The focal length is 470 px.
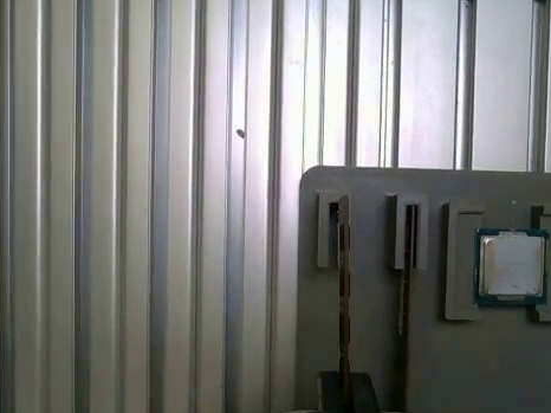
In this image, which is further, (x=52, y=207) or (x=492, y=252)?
(x=52, y=207)

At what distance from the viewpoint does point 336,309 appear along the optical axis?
23.5cm

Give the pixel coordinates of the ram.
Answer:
[344, 296]

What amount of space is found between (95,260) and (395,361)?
0.540 ft

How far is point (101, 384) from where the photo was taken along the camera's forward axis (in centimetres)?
24.6

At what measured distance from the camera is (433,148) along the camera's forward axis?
241mm

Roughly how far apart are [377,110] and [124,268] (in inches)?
6.12

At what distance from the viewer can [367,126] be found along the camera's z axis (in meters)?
0.244

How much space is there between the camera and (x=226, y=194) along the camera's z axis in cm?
24.7

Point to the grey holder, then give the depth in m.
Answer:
(498, 380), 0.228 m

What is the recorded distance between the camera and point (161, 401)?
0.803ft

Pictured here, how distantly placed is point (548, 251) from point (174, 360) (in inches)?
7.80

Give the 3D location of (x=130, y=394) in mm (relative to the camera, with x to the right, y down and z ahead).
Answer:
(-77, 100, 246)

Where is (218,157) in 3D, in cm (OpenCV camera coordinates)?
(-2.9, -2.5, 24.8)

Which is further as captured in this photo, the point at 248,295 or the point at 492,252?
the point at 248,295

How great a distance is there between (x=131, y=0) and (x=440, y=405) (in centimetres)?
26.3

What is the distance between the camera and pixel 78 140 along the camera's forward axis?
252 mm

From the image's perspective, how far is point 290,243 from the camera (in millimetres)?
243
